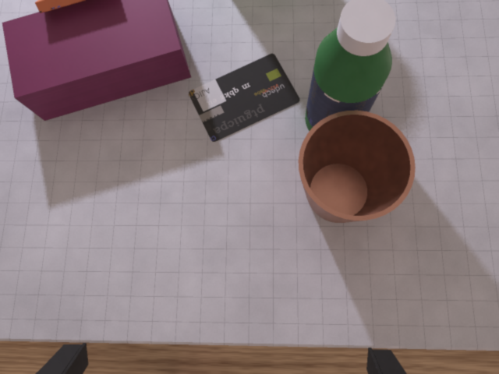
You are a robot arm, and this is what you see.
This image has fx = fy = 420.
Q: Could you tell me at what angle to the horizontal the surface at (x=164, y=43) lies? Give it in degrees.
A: 0
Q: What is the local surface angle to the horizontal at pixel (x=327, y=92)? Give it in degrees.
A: 90
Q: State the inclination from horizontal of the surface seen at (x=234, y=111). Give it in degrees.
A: 0
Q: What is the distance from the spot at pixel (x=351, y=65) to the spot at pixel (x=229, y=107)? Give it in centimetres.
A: 14
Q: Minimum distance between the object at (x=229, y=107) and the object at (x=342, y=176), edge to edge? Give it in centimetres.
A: 6
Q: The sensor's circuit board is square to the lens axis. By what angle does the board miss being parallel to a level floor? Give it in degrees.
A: 15
